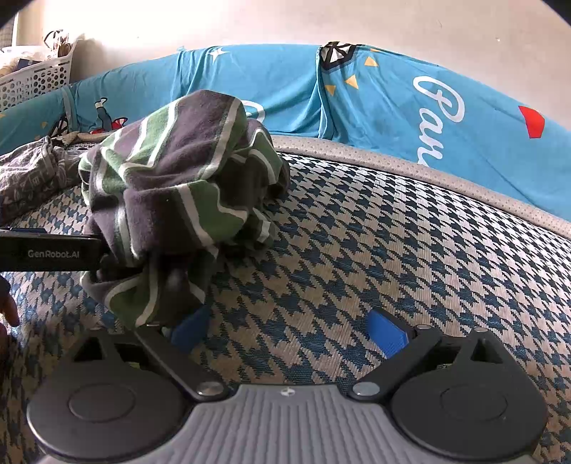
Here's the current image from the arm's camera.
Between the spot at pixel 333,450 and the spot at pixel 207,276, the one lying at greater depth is the spot at pixel 207,276.
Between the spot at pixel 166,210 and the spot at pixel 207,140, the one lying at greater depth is the spot at pixel 207,140.
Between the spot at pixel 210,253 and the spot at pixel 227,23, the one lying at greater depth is the spot at pixel 227,23.
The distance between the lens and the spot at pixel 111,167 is 5.0 inches.
